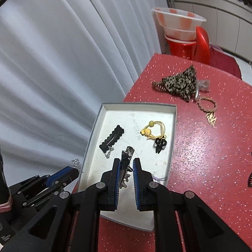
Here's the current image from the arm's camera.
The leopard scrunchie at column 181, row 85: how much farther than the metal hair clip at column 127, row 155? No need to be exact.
~153 mm
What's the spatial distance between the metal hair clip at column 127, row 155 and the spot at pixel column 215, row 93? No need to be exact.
~329 mm
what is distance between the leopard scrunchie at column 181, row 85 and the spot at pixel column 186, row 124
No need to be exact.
~105 mm
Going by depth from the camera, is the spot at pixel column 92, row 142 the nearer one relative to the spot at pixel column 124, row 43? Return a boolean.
True
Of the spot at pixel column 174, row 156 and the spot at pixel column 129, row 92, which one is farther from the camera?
The spot at pixel column 129, row 92
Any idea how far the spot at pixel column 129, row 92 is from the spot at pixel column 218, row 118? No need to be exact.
~277 mm
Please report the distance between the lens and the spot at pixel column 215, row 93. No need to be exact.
~272 mm
